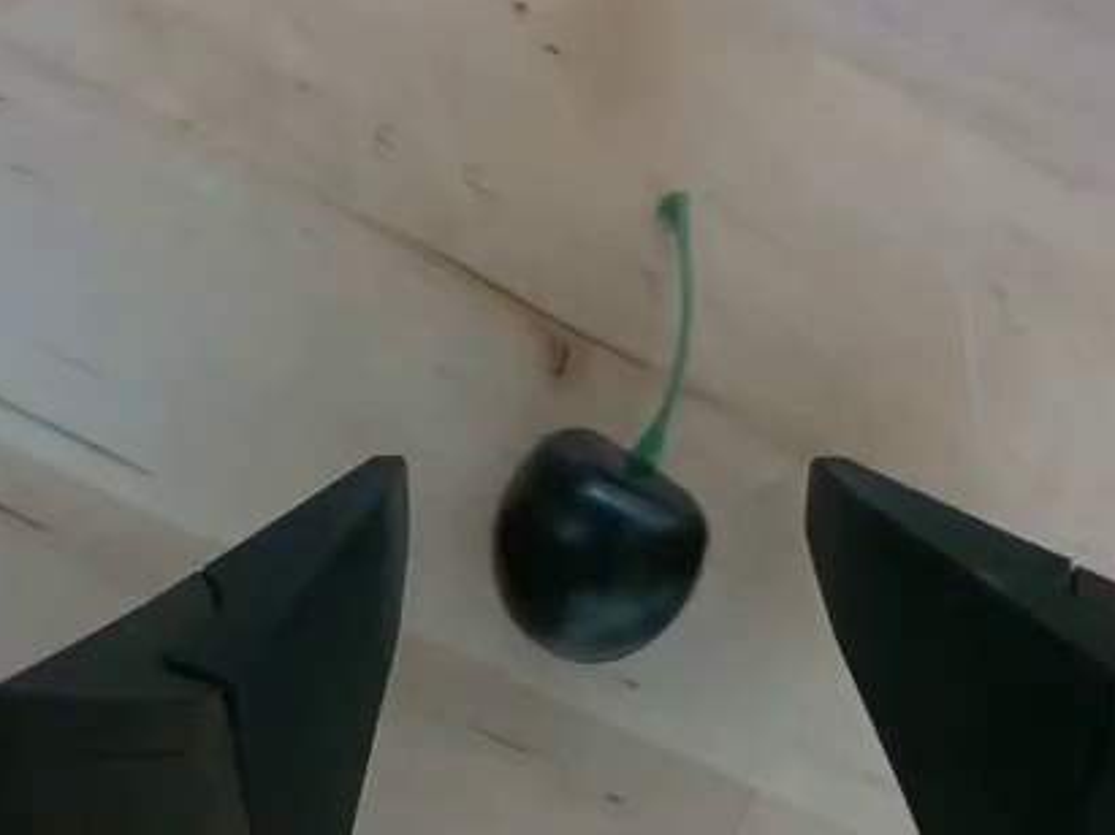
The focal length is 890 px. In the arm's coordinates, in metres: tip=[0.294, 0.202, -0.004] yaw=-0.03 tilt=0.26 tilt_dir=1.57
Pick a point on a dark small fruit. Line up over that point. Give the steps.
Dark small fruit: pixel (598, 538)
Going straight down, the gripper lands at: (632, 491)
Offset right in the image ≈ -0.005 m
Offset up in the image ≈ -0.001 m
Image right, in the arm's axes = (cos(yaw), sin(yaw)) = (cos(-0.03), sin(-0.03)) = (1.000, -0.030)
Image up, in the arm's axes = (-sin(yaw), cos(yaw)) = (0.030, 1.000)
Move = offset right · image right + offset up · image up = -0.005 · (1.000, -0.030) + (-0.001) · (0.030, 1.000) = (-0.005, -0.001) m
Target = tip + move = (0.294, 0.202) + (-0.005, -0.001) = (0.289, 0.201) m
Distance to move = √((-0.005)² + (-0.001)²) = 0.005 m
Lined up to begin with (within 0.02 m)? 0.005 < 0.02, so yes
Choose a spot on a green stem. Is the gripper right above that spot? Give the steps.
Green stem: pixel (676, 201)
Going straight down, the gripper lands at: (632, 491)
Offset right in the image ≈ 0.005 m
Offset up in the image ≈ 0.036 m
Image right, in the arm's axes = (cos(yaw), sin(yaw)) = (cos(-0.03), sin(-0.03)) = (1.000, -0.030)
Image up, in the arm's axes = (-sin(yaw), cos(yaw)) = (0.030, 1.000)
Move = offset right · image right + offset up · image up = 0.005 · (1.000, -0.030) + 0.036 · (0.030, 1.000) = (0.006, 0.036) m
Target = tip + move = (0.294, 0.202) + (0.006, 0.036) = (0.300, 0.238) m
Distance to move = √(0.006² + 0.036²) = 0.036 m
Lined up (within 0.02 m)? 0.036 ≥ 0.02, so no
